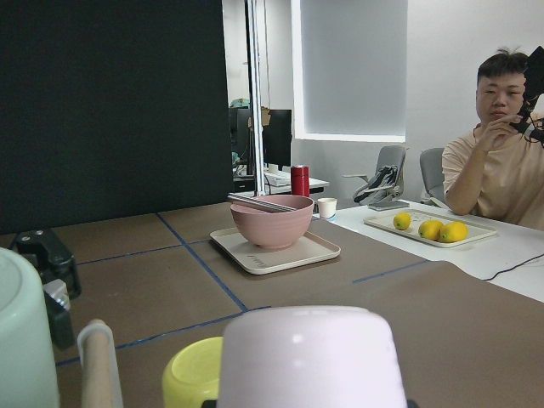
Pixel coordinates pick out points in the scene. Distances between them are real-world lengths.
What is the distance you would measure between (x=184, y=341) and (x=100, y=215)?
34.23 inches

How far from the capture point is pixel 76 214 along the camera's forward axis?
1234 millimetres

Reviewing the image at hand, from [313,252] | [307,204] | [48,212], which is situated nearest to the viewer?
[313,252]

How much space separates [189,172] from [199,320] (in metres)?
0.847

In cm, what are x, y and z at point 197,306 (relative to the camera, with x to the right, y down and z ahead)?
(-12.4, 17.1, 64.9)

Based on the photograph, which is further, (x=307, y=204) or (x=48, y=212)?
(x=48, y=212)

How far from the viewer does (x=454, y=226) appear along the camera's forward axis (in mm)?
1158

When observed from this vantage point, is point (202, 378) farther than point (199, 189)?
No

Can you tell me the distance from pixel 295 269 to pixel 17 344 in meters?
0.623

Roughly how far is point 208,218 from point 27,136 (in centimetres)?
57.7

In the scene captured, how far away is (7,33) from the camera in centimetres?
108.4

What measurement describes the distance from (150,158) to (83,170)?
0.207 m

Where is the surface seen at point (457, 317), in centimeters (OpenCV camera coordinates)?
(27.1, 16.8, 57.6)

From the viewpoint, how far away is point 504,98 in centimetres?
137.8

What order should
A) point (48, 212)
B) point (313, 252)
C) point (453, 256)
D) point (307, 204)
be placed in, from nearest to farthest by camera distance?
1. point (313, 252)
2. point (307, 204)
3. point (453, 256)
4. point (48, 212)

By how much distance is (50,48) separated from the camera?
1.136m

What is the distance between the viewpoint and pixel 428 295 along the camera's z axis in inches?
25.56

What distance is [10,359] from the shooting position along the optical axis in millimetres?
189

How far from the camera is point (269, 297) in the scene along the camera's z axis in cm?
66.7

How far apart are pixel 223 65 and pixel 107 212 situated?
0.638m

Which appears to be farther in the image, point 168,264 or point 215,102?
point 215,102

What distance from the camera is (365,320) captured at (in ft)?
0.373

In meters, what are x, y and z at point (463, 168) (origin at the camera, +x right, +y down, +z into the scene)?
(0.712, -0.127, 1.468)
